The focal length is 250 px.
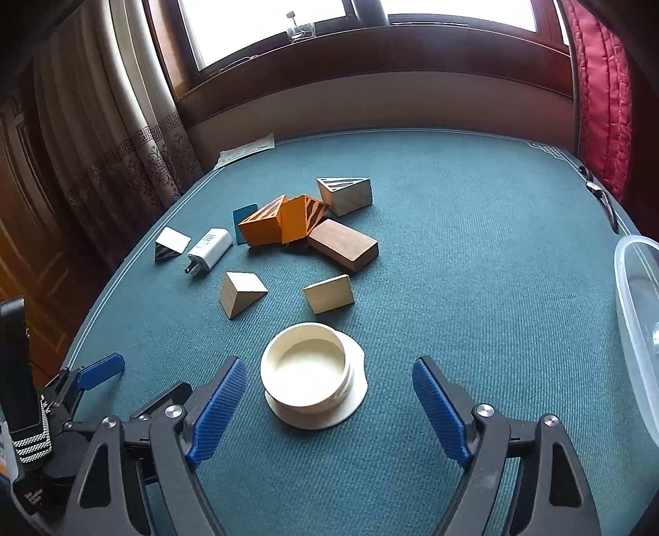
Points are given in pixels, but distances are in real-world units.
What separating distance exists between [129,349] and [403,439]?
259 millimetres

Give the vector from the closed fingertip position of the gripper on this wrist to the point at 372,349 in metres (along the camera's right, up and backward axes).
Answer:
(0.024, 0.000, -0.022)

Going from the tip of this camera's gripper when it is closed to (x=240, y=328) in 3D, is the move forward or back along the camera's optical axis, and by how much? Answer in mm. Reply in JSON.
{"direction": "forward", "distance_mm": 55}

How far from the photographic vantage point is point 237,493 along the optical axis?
0.10 metres

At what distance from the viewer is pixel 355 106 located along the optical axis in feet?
1.44

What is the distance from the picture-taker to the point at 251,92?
0.46 metres

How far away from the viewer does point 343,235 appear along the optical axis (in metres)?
0.20

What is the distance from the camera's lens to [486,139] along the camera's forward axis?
33.2 cm

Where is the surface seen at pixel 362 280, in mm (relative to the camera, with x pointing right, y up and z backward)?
(23, 7, -188)

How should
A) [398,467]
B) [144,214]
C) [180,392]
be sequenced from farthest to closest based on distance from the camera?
[144,214] > [180,392] > [398,467]

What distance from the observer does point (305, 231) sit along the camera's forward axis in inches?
8.38

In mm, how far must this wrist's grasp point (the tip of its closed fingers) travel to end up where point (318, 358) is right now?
12

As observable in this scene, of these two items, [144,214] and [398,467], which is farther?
[144,214]

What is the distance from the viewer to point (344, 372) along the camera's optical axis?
0.401 feet

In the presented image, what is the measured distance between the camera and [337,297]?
16.8cm

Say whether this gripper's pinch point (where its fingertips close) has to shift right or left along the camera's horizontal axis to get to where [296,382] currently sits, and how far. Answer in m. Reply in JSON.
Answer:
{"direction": "left", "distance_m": 0.020}

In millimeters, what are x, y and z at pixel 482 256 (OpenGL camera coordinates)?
(120, 26, -177)

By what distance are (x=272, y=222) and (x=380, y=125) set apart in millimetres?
388

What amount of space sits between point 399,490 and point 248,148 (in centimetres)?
62.8

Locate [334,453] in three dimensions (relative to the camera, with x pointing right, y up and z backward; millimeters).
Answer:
(1, -87, -115)

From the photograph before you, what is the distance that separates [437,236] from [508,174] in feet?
0.60

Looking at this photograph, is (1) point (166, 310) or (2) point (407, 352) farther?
(1) point (166, 310)

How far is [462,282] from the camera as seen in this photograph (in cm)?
16.6

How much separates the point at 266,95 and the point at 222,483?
0.68 meters

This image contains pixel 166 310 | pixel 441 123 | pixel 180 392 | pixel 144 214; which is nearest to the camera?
pixel 180 392

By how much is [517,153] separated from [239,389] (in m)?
0.47

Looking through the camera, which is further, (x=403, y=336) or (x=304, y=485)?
(x=403, y=336)
